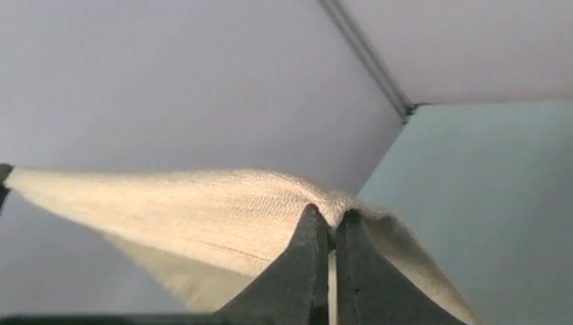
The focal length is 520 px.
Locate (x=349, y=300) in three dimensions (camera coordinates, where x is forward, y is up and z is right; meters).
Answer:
(0.083, -0.022, 0.010)

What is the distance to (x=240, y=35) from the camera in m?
0.99

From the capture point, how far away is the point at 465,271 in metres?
0.74

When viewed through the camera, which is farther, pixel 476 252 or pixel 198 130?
pixel 198 130

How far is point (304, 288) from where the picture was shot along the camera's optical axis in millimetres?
88

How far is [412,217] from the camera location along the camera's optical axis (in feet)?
2.93

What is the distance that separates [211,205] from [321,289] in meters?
0.11

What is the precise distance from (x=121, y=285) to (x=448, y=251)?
0.54 metres

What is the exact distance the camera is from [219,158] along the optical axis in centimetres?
98.0

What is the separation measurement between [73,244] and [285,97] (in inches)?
18.15

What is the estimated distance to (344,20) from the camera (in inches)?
42.62

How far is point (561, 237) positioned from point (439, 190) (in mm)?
254

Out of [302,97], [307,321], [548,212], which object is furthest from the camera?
[302,97]

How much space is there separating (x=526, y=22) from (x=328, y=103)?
433mm

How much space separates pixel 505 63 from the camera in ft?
2.93

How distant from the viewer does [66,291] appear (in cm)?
85.3

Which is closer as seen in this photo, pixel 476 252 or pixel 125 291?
pixel 476 252

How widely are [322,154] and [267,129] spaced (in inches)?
5.68

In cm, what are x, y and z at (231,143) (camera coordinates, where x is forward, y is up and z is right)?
(99.0, 3.5, -9.8)

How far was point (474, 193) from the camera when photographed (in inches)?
32.90

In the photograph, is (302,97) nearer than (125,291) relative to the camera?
No

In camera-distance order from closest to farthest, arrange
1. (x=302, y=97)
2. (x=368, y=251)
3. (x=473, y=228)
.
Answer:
(x=368, y=251) → (x=473, y=228) → (x=302, y=97)

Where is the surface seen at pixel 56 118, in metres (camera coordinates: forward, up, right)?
(0.831, 0.068, -0.348)
